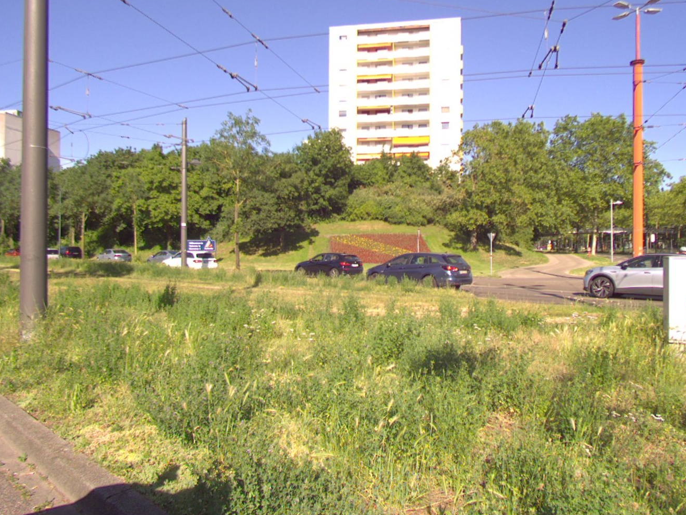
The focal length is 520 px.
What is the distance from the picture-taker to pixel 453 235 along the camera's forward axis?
5165 centimetres

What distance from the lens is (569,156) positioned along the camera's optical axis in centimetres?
6939

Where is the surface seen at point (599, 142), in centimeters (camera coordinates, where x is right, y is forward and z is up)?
(3442, 6821, 1499)

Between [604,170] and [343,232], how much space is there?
39.1 m

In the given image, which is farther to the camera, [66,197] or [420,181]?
[420,181]

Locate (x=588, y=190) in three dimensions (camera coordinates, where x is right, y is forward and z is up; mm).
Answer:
(32033, 66807, 8441)

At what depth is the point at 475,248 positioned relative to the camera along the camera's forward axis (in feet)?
157

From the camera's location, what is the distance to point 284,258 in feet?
151

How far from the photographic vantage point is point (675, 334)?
6526mm

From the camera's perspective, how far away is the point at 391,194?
55.8 meters

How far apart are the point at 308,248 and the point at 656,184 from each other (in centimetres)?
4705

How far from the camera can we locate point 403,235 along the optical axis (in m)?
50.8

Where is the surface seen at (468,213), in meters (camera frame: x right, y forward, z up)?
(11.18, 45.99, 3.84)

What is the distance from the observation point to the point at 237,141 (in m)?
25.9

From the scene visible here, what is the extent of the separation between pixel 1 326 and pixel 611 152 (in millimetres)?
73340

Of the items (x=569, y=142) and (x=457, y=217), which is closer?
(x=457, y=217)

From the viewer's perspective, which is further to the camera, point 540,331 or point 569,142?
point 569,142

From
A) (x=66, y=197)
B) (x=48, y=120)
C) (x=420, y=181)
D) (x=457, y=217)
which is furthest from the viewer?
(x=420, y=181)

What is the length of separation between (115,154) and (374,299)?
57252mm

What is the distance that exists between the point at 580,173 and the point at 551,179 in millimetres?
6560

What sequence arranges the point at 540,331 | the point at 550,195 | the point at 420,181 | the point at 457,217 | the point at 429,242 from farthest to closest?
the point at 550,195, the point at 420,181, the point at 429,242, the point at 457,217, the point at 540,331

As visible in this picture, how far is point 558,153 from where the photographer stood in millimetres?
75418

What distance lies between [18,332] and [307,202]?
133 ft
